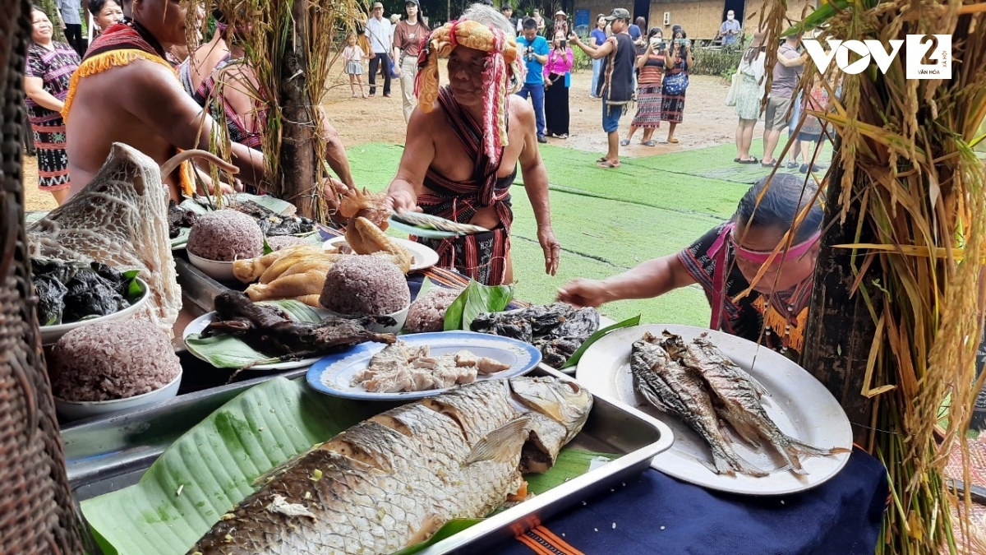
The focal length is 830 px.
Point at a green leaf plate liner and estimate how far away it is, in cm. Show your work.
Pixel: (236, 468)
Edge pixels: (82, 504), (615, 456)
Apparent span = √((615 − 82)² + (504 − 456)²) = 535 px
Actual span ≈ 45.1 cm
Depth = focal length × actual span ÷ apparent span = 830 × 45.1 ÷ 535 = 70.0 cm
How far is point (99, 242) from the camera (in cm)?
90.2
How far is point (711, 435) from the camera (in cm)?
76.7
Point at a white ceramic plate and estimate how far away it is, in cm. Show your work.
Pixel: (783, 407)
Edge pixels: (580, 359), (848, 455)
Apparent span = √((848 − 580)² + (455 − 359)²) = 285 px
Actual span ≈ 28.4 cm
Depth = focal length × actual span ÷ apparent span = 830 × 28.4 ÷ 285 = 82.7 cm
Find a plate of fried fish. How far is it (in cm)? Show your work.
Pixel: (724, 407)
Edge pixels: (590, 348), (844, 462)
Apparent span = √((844 − 590)² + (462 − 348)²) = 278 px
Actual span ≈ 27.4 cm
Depth = focal length × actual span ÷ apparent span = 830 × 27.4 ÷ 278 = 81.8 cm
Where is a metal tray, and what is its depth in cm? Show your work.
Pixel: (164, 423)
Edge pixels: (66, 443), (647, 463)
Apparent span = √((647 − 66)² + (463 − 443)²) = 581 px
Actual span ≈ 50.4 cm
Depth = focal length × actual span ÷ apparent span = 830 × 50.4 ÷ 581 = 72.0 cm
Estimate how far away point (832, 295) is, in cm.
85.8
